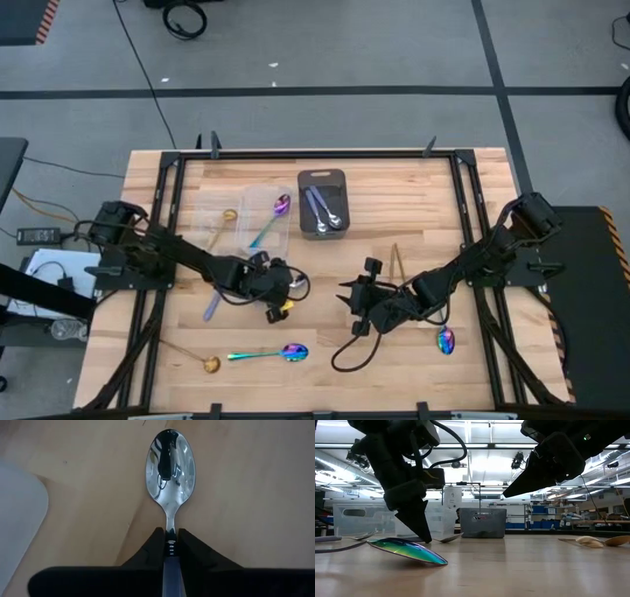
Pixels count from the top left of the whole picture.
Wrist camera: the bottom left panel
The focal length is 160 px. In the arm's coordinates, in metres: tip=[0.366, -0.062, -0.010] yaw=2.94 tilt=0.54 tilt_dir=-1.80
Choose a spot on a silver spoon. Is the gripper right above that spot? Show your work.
Silver spoon: pixel (170, 468)
Spot straight below the gripper: (173, 537)
Error right in the image ~ -0.003 m
Error up in the image ~ 0.042 m
Image right, in the arm's axes = (cos(yaw), sin(yaw)) = (cos(2.94), sin(2.94)) = (-0.980, 0.200)
Image up, in the arm's axes = (-sin(yaw), cos(yaw)) = (-0.200, -0.980)
Move = error right * image right + error up * image up = -0.003 * (-0.980, 0.200) + 0.042 * (-0.200, -0.980) = (-0.005, -0.042) m
Goal = tip + move = (0.366, -0.062) + (-0.005, -0.042) = (0.361, -0.104) m
Length of the move = sqrt((-0.005)**2 + (-0.042)**2) = 0.042 m
Lined up (within 0.02 m)? 0.042 >= 0.02, so no
